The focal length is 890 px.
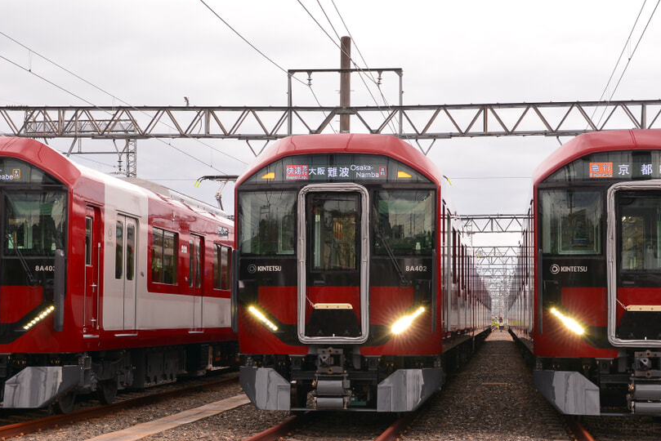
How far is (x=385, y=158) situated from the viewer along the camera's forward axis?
11.3m

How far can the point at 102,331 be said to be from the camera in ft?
41.5

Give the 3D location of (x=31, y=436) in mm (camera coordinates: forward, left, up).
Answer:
(10736, 3623, -2618)

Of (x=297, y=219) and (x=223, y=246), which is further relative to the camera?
(x=223, y=246)

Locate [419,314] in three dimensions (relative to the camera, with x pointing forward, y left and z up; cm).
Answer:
(1110, -111, -117)

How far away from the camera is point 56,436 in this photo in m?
10.7

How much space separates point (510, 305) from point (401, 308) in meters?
31.0

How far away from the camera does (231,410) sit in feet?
44.6

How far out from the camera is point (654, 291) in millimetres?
10549

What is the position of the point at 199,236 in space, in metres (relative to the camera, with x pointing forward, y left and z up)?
(17.99, 2.63, -0.32)

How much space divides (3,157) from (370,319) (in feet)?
17.0

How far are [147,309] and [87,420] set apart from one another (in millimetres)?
2680

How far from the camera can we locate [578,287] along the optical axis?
10.7 m

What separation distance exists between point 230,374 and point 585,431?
12.6 metres

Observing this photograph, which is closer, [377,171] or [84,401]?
[377,171]

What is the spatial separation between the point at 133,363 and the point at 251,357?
4.42 m

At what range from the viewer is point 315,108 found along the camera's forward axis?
2380 cm

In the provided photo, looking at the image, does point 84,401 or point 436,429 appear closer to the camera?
point 436,429

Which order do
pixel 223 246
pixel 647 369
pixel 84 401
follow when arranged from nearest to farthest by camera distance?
1. pixel 647 369
2. pixel 84 401
3. pixel 223 246

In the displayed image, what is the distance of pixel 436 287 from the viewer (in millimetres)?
11210

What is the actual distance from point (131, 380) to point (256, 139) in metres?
11.0

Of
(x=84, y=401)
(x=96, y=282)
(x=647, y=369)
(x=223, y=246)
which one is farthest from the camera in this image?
(x=223, y=246)

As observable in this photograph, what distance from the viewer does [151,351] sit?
16038 mm
